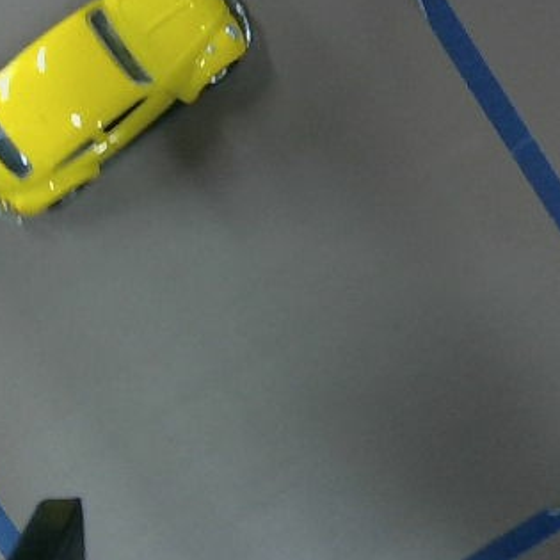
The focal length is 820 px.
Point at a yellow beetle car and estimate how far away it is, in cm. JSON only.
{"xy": [38, 130], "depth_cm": 26.8}
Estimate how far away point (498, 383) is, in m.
0.304
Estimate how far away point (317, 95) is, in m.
0.301
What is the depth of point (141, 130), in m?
0.304
